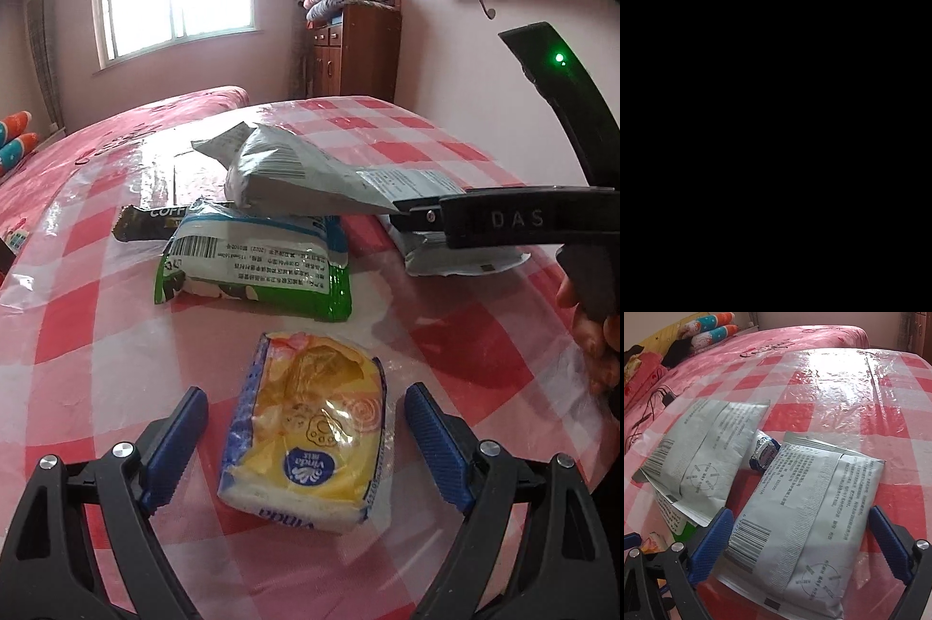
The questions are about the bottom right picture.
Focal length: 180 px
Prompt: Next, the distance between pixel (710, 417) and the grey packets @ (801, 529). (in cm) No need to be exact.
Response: 12

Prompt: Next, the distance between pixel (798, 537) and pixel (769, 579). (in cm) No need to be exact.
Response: 3

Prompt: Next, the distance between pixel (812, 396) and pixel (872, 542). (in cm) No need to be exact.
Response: 20

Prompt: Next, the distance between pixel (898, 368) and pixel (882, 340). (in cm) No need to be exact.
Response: 227

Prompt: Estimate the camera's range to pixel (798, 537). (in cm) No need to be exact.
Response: 10

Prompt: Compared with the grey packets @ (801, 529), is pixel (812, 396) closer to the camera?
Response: no

